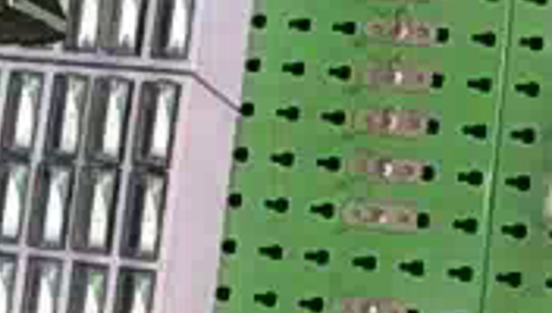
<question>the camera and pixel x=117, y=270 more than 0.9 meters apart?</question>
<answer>No.</answer>
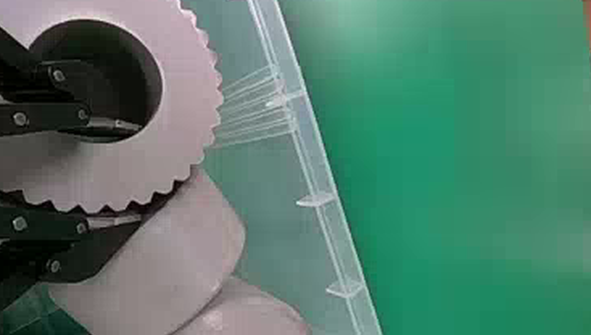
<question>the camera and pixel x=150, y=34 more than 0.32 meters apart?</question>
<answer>No.</answer>
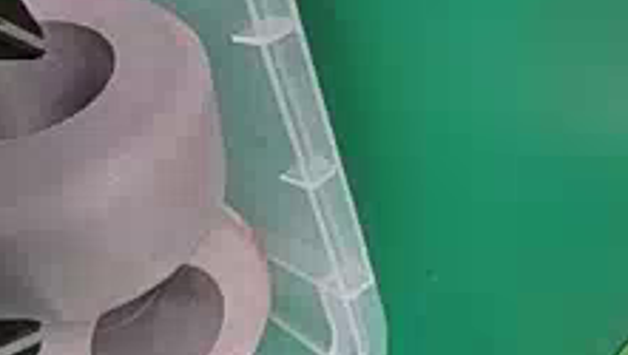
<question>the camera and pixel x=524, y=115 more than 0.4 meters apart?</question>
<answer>Yes.</answer>
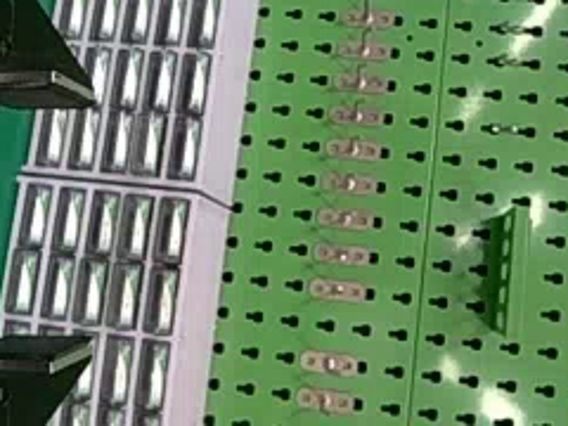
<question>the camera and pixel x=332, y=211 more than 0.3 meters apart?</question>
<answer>Yes.</answer>
